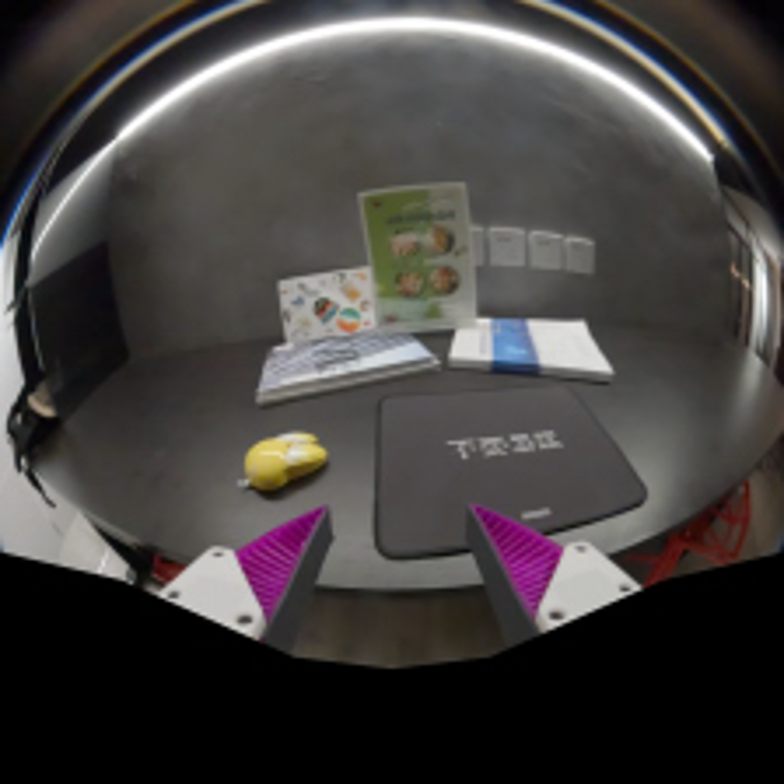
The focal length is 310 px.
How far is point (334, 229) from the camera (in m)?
0.616
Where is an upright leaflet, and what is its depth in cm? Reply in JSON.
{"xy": [414, 250], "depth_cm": 56.9}
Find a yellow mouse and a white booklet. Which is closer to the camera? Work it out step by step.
Yellow mouse: pixel (281, 460), depth ≈ 29.6 cm
White booklet: pixel (344, 362), depth ≈ 54.1 cm
Depths: 29.6 < 54.1
Closer to the camera: yellow mouse
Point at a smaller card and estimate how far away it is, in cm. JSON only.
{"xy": [330, 302], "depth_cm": 66.3}
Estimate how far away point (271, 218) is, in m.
0.597
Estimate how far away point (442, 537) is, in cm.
23.8
